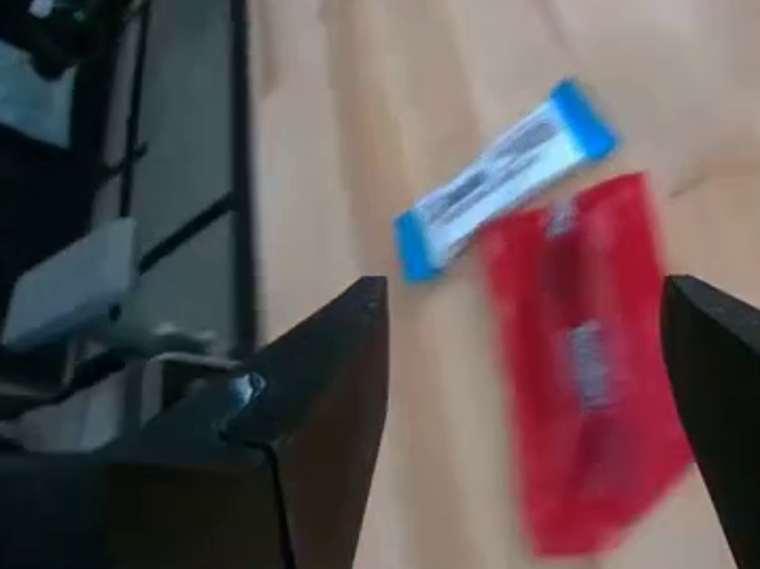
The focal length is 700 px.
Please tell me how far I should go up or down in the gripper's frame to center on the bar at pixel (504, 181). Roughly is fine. 3 cm down
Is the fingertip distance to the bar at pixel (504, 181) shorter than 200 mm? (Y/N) Y
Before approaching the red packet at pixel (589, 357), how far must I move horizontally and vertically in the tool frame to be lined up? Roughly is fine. 2 cm right, 6 cm down
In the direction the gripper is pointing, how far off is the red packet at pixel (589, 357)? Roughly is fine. about 8 cm
